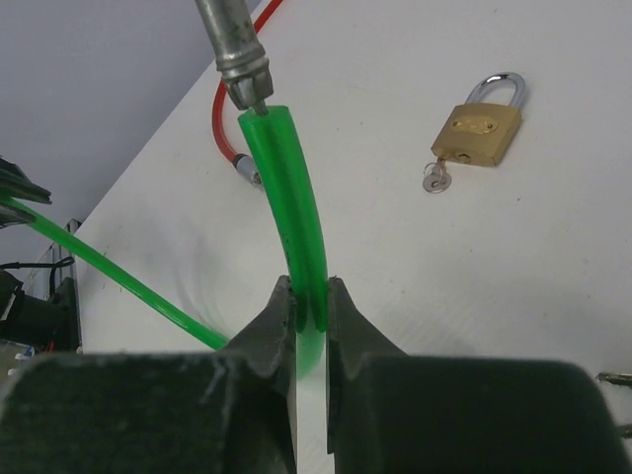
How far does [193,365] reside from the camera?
0.034 m

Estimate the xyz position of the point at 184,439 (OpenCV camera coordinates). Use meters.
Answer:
(-0.011, 0.016, 0.030)

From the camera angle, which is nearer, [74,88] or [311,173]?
[311,173]

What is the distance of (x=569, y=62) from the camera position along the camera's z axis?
0.255m

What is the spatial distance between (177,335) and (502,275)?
29.7 centimetres

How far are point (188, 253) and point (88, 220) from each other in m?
0.393

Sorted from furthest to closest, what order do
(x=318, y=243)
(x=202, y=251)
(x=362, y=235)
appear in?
(x=202, y=251)
(x=362, y=235)
(x=318, y=243)

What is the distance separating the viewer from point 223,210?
431 mm

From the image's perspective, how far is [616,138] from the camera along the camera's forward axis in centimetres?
21.4

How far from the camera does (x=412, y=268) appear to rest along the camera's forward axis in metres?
0.254

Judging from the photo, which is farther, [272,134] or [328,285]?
[328,285]

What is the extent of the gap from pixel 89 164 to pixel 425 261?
0.744 metres

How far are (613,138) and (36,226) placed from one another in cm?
37.4

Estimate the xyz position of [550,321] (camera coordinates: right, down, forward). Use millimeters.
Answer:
(117, 41, 192)

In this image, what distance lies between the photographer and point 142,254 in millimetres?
505

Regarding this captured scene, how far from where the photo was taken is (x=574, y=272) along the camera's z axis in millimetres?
196

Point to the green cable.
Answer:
(291, 217)

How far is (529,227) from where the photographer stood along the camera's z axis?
0.220 m
